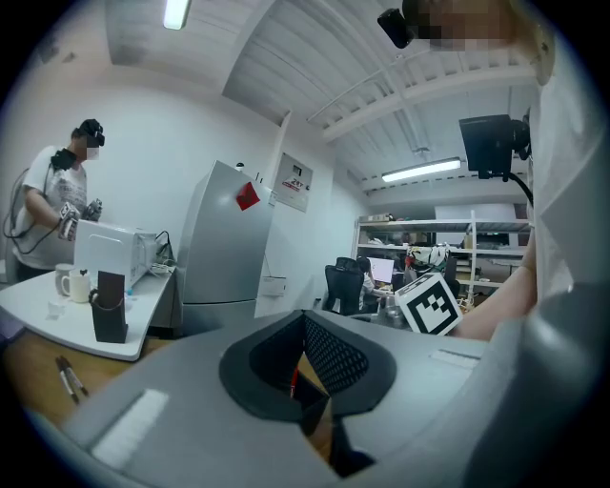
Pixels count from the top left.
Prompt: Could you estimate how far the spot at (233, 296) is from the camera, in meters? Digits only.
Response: 0.9

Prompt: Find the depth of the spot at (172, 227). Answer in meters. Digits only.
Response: 1.0

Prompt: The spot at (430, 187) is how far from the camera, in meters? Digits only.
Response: 2.3

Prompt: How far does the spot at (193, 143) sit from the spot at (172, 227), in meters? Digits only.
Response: 0.9

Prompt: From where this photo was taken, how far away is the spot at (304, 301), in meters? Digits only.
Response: 1.8

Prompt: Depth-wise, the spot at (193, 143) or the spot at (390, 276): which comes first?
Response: spot at (193, 143)

